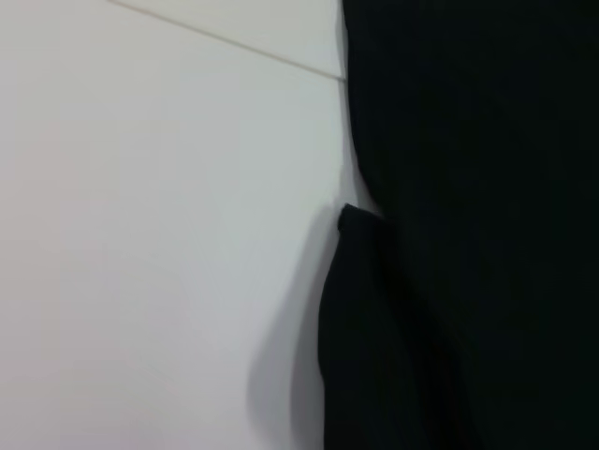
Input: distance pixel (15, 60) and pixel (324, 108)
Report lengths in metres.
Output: ~0.155 m
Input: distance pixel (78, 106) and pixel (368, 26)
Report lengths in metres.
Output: ~0.206 m
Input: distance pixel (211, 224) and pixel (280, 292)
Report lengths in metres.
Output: ~0.042 m
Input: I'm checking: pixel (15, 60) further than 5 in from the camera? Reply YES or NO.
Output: YES
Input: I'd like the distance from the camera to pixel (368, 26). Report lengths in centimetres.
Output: ~37.8 cm
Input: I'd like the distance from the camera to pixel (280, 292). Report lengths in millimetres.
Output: ~237 mm
